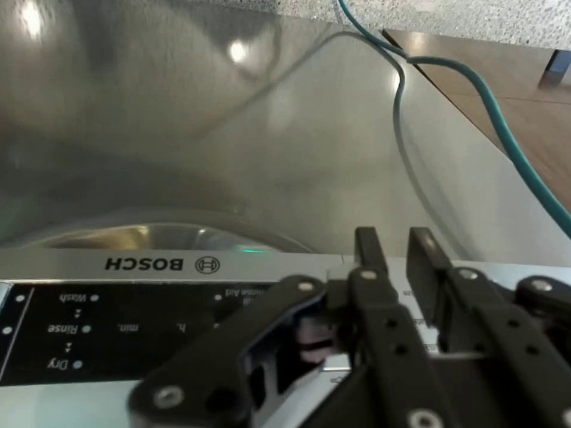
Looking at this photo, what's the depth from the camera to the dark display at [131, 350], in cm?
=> 18 centimetres
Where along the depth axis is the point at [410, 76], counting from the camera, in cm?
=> 57 centimetres
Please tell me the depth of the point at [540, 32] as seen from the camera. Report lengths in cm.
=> 89 centimetres
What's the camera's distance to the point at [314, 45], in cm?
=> 64 centimetres
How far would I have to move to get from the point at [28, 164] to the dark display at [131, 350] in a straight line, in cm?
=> 18 centimetres
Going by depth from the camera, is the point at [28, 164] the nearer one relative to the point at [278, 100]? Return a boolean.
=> true
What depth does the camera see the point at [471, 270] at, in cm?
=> 13 centimetres
